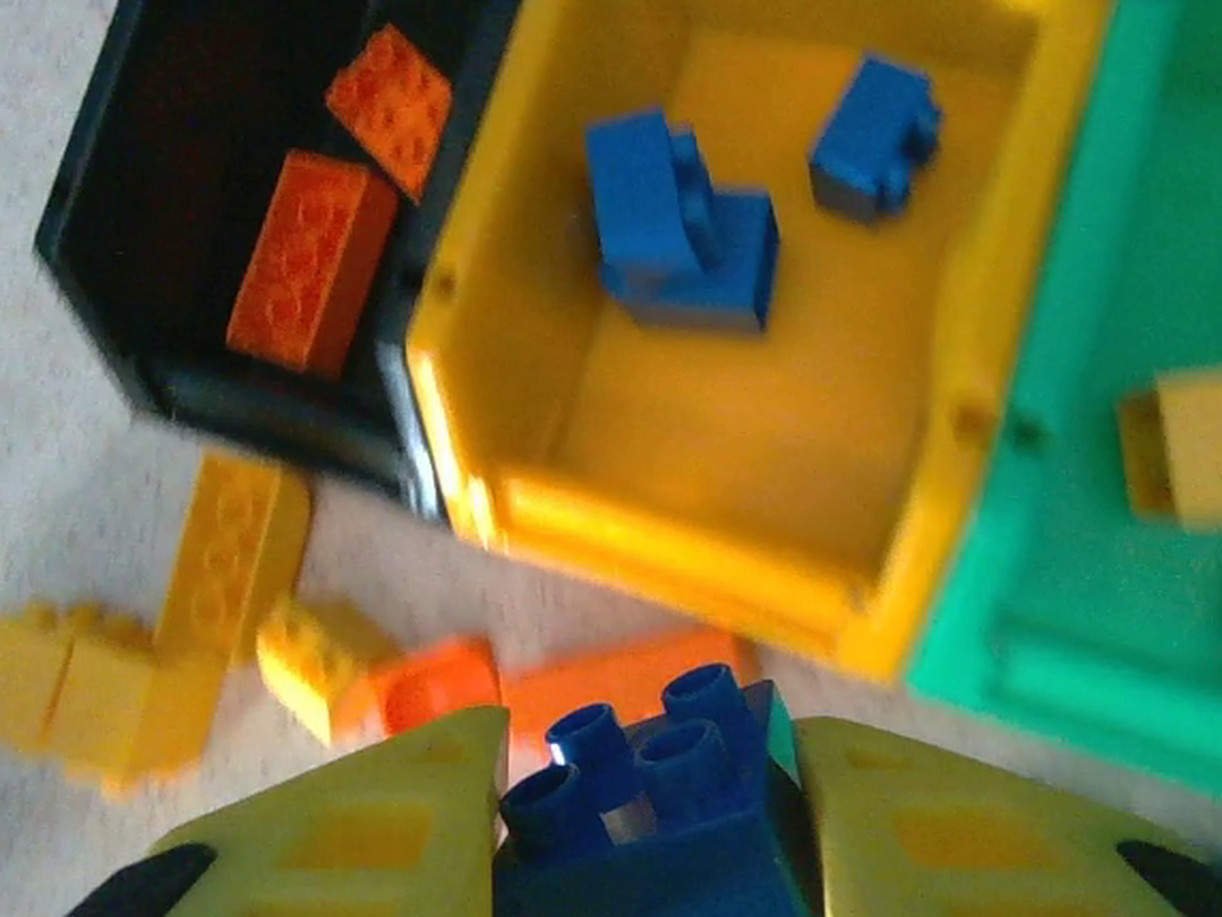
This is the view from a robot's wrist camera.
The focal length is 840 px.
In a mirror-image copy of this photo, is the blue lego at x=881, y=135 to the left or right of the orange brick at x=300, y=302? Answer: left
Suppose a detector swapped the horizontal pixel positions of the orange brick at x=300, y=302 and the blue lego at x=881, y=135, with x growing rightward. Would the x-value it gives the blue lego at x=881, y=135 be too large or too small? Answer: too small
